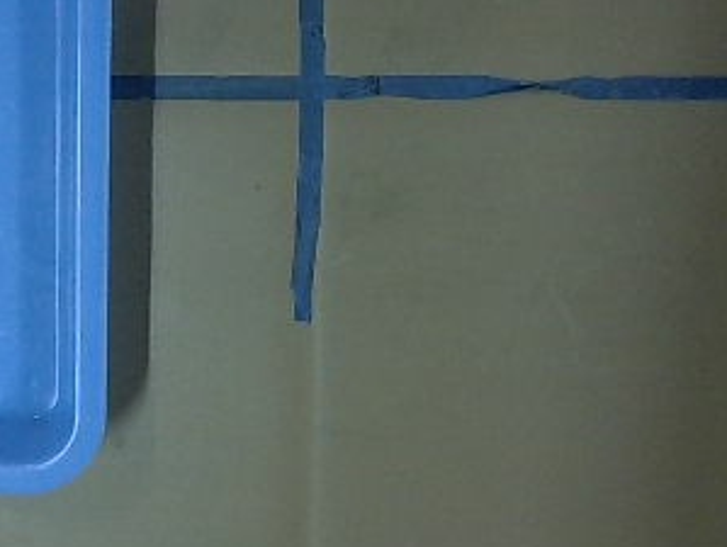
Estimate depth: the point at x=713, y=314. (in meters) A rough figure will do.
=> 0.51 m
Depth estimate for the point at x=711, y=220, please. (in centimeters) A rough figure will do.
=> 49 cm
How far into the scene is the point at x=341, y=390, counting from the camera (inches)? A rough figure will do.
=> 20 in
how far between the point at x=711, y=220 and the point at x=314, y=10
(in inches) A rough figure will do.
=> 7 in
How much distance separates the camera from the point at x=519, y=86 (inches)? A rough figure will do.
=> 19 in
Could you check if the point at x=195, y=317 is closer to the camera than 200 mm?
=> No
